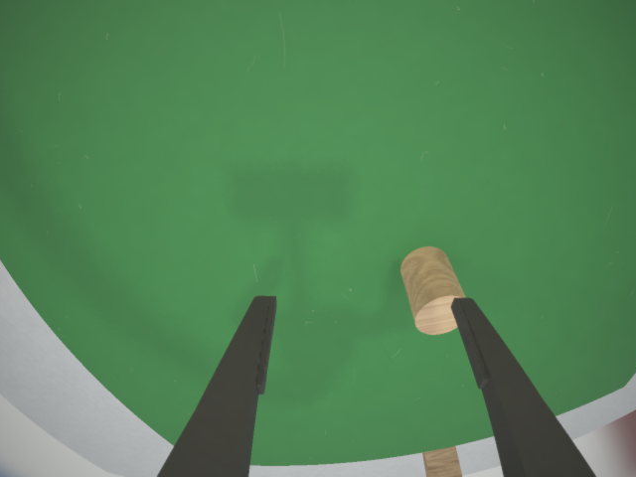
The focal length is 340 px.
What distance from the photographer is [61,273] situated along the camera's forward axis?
0.774 feet

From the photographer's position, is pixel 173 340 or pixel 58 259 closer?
pixel 58 259

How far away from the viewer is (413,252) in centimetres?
21.8

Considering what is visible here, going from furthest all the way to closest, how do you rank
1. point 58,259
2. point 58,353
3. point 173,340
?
point 58,353, point 173,340, point 58,259

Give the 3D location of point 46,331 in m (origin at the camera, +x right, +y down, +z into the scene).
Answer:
(-1.730, 0.588, 1.598)

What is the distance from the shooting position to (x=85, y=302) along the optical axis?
25.5cm

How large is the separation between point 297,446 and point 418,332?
29.2cm

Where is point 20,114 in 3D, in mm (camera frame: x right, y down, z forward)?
(-205, -84, 156)

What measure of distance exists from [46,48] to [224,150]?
0.456 ft

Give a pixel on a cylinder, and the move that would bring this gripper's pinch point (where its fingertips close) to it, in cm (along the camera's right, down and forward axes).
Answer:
[430,289], offset (4.6, 0.5, 5.8)

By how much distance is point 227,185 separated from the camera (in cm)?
19.3

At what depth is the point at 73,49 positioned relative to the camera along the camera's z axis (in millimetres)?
138

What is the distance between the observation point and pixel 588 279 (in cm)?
24.0

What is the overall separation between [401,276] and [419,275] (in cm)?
3.3

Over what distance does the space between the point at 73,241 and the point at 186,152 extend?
13.3 cm

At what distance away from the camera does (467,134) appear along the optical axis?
17.3cm

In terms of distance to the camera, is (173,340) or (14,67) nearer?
(14,67)

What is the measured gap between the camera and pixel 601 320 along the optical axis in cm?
27.8
